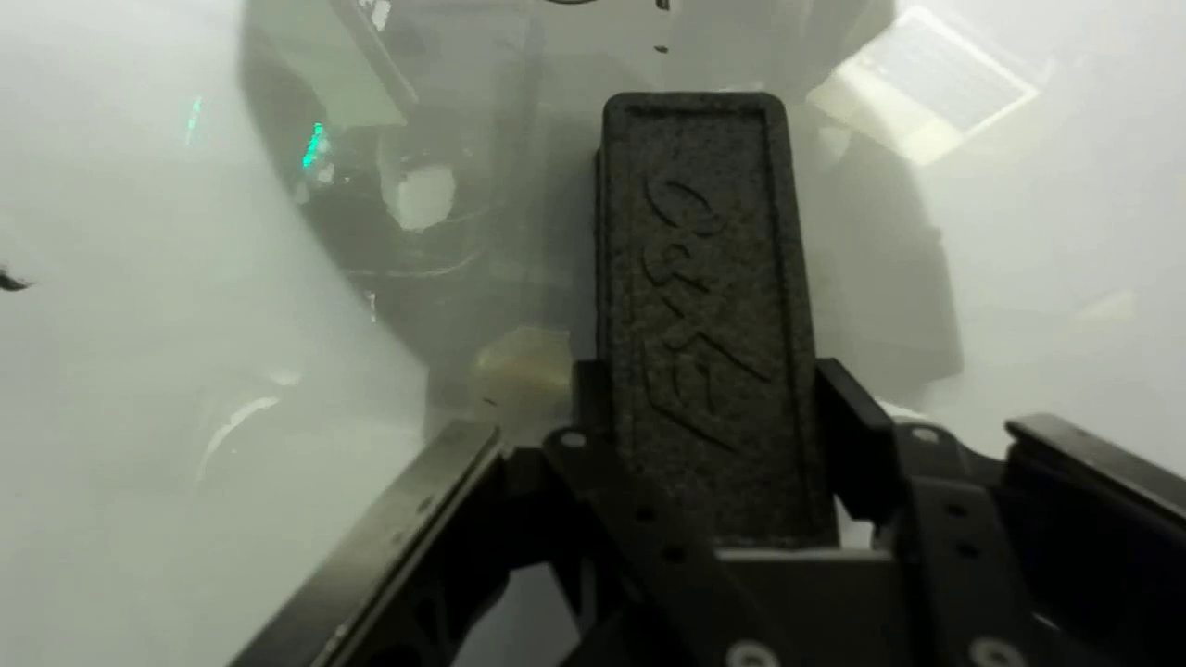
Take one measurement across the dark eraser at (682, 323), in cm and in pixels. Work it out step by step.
Physical span ~ 4.8 cm
Edges: (598, 333), (808, 309)
Span in pixels = sqrt((808 - 598)**2 + (333 - 309)**2) = 211 px
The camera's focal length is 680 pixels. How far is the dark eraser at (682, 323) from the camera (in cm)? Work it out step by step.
Distance = focal length * physical span / span in pixels = 680 * 4.8 / 211 = 15.5 cm
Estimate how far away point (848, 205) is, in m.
0.207
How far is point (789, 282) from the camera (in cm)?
15.4
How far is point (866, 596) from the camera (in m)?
0.088
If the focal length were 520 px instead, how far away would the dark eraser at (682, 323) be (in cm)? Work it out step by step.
Distance = focal length * physical span / span in pixels = 520 * 4.8 / 211 = 11.8 cm
